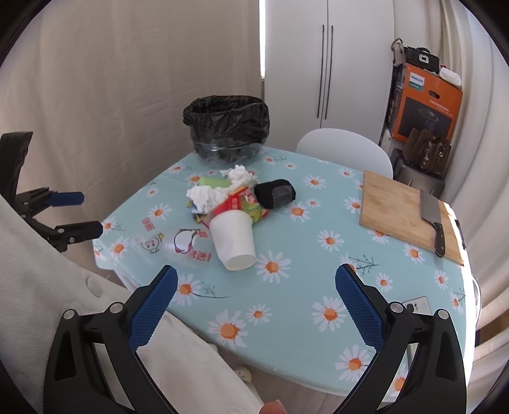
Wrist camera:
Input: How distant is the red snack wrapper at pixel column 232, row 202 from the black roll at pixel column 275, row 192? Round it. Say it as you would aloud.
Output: four inches
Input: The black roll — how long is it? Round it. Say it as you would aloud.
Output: four inches
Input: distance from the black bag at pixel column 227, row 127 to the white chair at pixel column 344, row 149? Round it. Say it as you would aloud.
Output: eighteen inches
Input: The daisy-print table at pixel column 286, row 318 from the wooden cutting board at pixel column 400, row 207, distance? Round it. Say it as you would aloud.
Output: sixteen inches
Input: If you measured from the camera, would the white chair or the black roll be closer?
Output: the black roll
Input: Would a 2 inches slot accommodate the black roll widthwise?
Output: no
